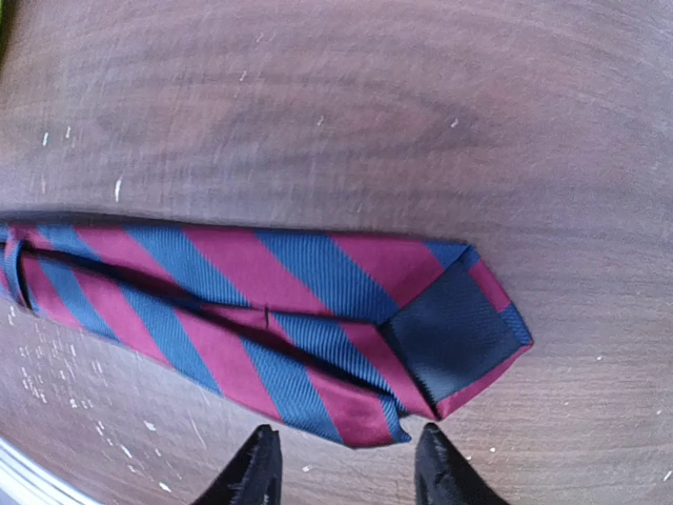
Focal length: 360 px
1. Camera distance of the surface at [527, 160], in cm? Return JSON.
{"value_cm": 11.4}
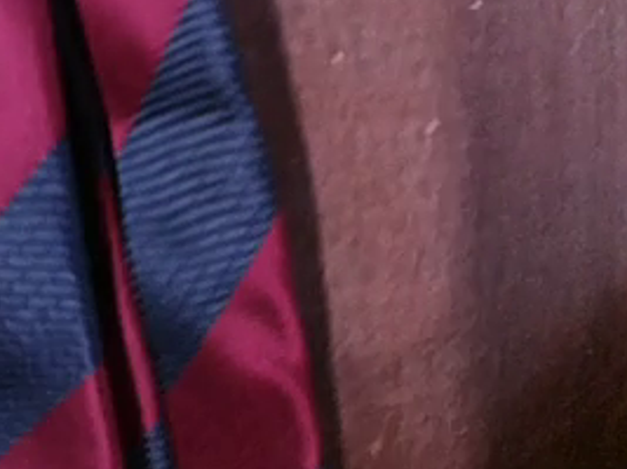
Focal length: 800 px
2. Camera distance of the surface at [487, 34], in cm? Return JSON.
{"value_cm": 10.5}
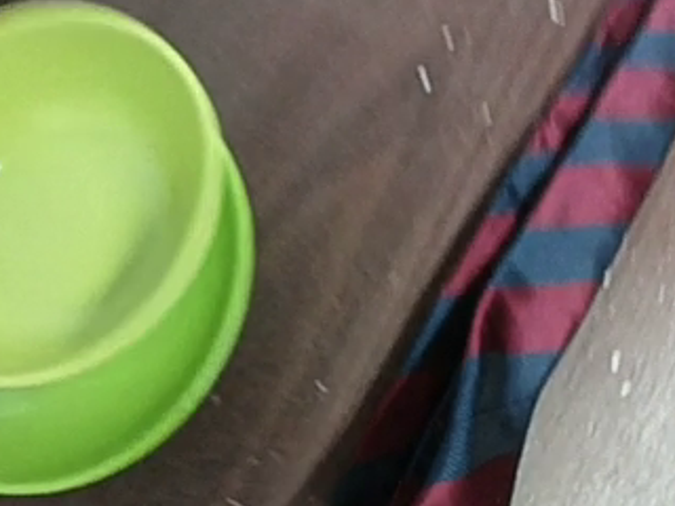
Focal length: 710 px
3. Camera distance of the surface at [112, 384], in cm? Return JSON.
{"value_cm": 21.3}
